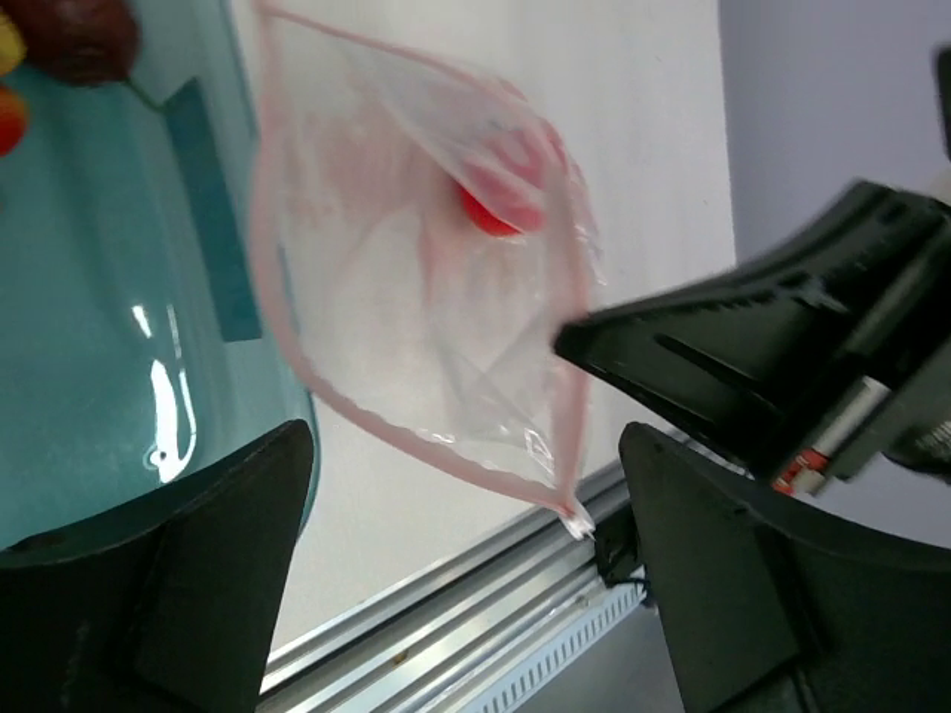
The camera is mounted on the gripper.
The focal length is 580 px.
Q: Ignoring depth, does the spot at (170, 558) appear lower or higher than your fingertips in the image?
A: Lower
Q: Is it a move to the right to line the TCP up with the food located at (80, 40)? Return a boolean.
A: False
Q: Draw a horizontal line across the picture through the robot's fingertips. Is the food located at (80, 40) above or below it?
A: Above
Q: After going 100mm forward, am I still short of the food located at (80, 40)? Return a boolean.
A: True
